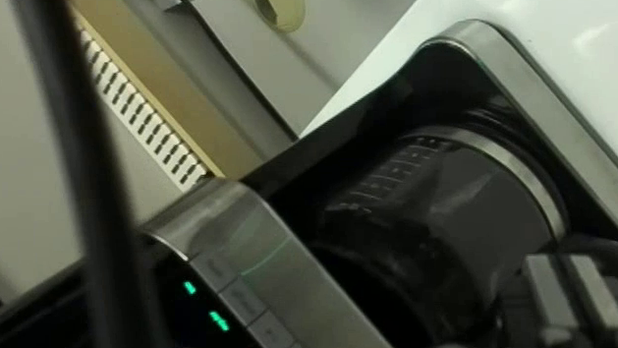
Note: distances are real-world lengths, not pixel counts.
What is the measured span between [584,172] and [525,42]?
88 millimetres

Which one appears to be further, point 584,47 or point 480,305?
point 584,47

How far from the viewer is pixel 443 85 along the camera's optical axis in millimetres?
426

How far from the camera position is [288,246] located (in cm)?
28.9

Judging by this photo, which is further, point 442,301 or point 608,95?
point 608,95

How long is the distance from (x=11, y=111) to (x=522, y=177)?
49.6cm

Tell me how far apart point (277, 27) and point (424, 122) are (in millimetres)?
361

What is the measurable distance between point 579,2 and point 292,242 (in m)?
0.22

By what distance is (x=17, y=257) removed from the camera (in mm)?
627

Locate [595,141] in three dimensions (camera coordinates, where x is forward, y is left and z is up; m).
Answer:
(0.412, -0.171, 0.021)

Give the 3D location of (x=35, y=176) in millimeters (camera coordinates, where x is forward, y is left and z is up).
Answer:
(673, 231, -4)

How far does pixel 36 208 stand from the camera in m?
0.66

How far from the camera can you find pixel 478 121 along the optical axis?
41.1 centimetres

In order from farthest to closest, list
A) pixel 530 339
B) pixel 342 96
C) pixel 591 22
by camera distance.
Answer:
pixel 342 96 > pixel 591 22 > pixel 530 339

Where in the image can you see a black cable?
(93, 200)

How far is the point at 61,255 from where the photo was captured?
64.5 cm

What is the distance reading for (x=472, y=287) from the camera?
1.134ft

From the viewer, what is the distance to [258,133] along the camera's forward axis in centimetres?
76.1
